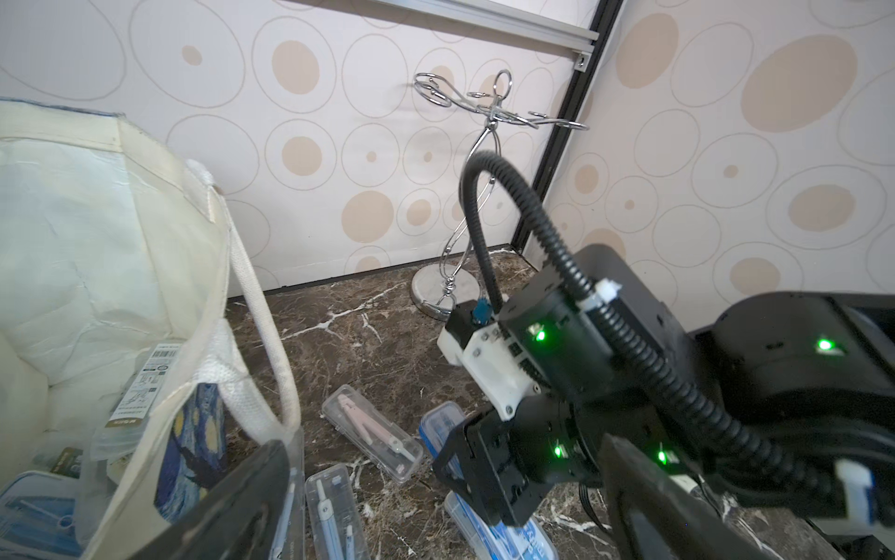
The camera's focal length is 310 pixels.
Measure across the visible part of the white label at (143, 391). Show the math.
Real size: about 10.0 cm
Edges: (121, 426), (174, 343)
Apparent size = sqrt((174 - 121)^2 + (426 - 343)^2) = 98 px
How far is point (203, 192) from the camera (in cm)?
23.7
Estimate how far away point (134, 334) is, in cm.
37.4
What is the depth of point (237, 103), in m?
0.407
